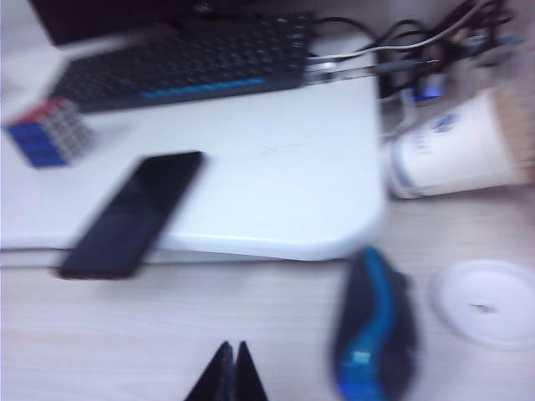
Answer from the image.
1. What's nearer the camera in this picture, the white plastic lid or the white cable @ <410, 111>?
The white plastic lid.
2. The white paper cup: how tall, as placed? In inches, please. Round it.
3 in.
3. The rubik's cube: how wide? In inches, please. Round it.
3 in.
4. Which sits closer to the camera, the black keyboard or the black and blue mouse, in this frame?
The black and blue mouse.
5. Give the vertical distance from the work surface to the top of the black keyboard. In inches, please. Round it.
4 in.
